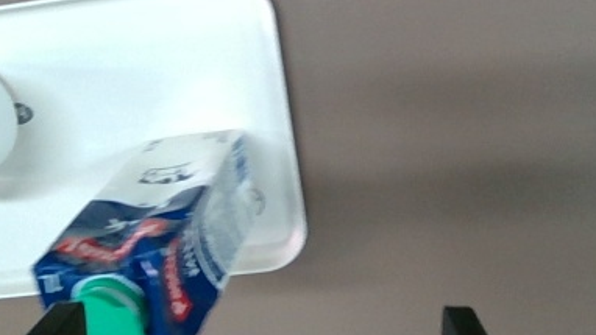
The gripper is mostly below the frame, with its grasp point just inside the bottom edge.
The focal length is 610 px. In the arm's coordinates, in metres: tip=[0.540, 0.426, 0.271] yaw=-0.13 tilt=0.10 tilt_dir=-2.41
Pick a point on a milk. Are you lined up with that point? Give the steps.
Milk: pixel (142, 289)
Spot straight below the gripper: (315, 111)
Offset right in the image ~ -0.066 m
Offset up in the image ~ -0.037 m
Image right, in the arm's axes = (cos(yaw), sin(yaw)) = (cos(-0.13), sin(-0.13)) = (0.992, -0.130)
Image up, in the arm's axes = (-sin(yaw), cos(yaw)) = (0.130, 0.992)
Move = offset right * image right + offset up * image up = -0.066 * (0.992, -0.130) + (-0.037) * (0.130, 0.992) = (-0.070, -0.028) m
Target = tip + move = (0.540, 0.426) + (-0.070, -0.028) = (0.470, 0.398) m
Distance to move = sqrt((-0.070)**2 + (-0.028)**2) = 0.075 m
Lined up (within 0.02 m)? 0.075 >= 0.02, so no
